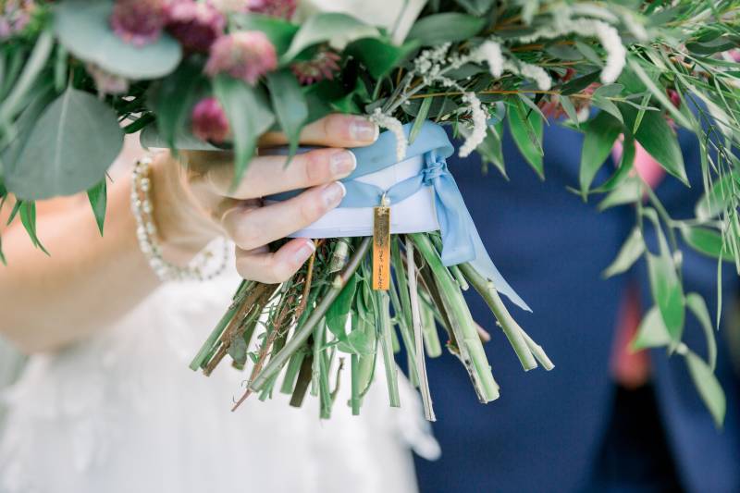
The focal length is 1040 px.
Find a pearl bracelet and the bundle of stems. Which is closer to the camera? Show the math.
Pearl bracelet: pixel (152, 235), depth ≈ 63.3 cm
Bundle of stems: pixel (360, 324), depth ≈ 52.3 cm
Depths: 52.3 < 63.3
Closer: bundle of stems
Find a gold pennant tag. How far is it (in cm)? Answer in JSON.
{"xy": [381, 246], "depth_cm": 49.8}
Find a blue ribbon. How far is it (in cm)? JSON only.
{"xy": [443, 193], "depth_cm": 50.4}
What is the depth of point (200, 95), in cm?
38.9
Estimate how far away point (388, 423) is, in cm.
75.6
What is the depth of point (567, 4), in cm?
39.5
